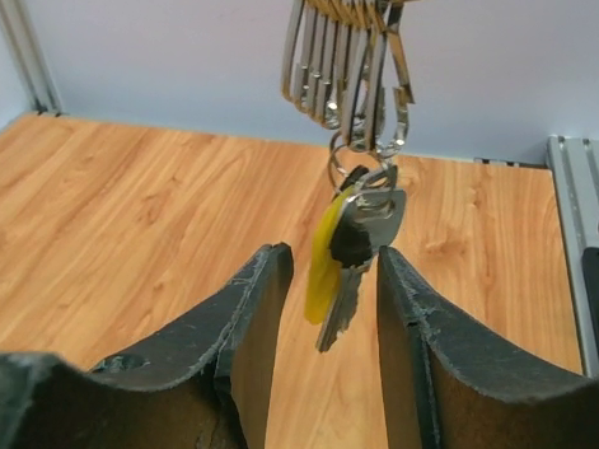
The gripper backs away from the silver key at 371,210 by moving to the left.
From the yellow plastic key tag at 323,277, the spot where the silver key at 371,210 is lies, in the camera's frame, 1.1 centimetres to the right, 1.7 centimetres up and 0.5 centimetres back.
